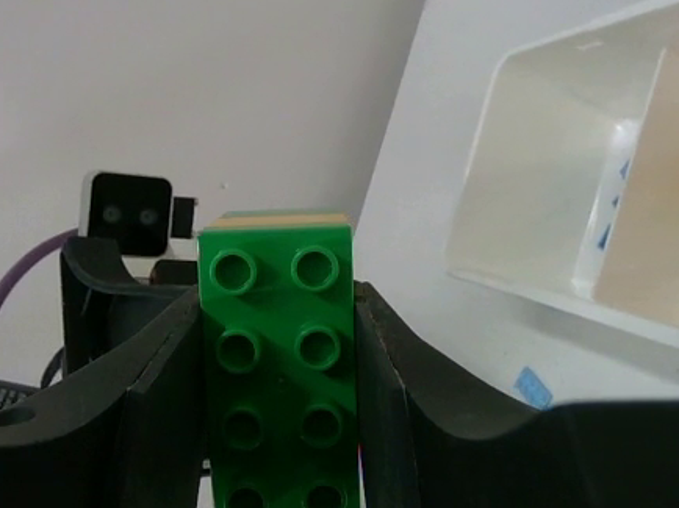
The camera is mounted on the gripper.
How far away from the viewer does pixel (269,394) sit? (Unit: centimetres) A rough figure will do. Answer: Approximately 13 cm
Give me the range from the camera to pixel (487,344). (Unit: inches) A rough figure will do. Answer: Approximately 19 in
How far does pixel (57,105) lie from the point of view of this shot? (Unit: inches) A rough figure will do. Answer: Approximately 27 in
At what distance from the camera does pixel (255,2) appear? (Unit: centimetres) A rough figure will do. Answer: Approximately 76 cm
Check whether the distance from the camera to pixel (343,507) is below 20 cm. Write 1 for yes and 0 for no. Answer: 1
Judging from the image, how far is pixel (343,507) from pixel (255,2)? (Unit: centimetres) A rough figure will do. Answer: Approximately 74 cm
